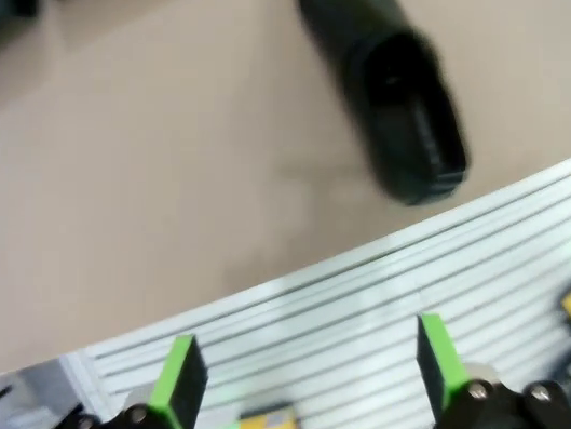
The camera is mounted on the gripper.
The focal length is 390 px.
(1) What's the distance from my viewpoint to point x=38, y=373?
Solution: 134.0 centimetres
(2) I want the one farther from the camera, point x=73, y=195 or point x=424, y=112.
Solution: point x=73, y=195
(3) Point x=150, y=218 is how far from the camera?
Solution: 34.7 centimetres
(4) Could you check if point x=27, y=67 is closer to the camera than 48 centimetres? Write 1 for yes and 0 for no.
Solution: 1
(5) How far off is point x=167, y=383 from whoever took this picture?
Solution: 12.1 centimetres
